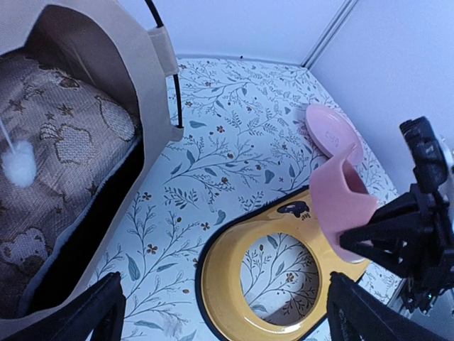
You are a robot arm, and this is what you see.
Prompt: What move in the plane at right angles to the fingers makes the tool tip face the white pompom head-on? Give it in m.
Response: Left by 0.174 metres; up by 0.023 metres.

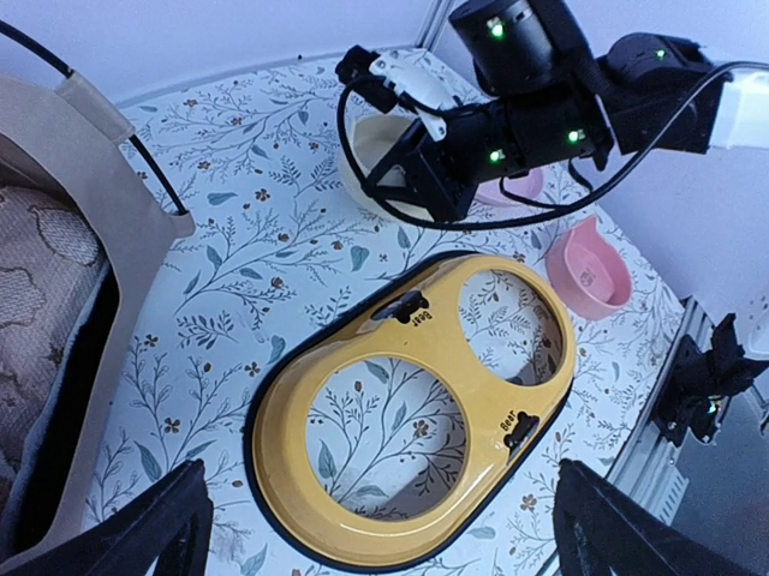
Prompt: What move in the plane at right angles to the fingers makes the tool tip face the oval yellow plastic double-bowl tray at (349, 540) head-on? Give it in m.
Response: Left by 0.023 metres; down by 0.185 metres.

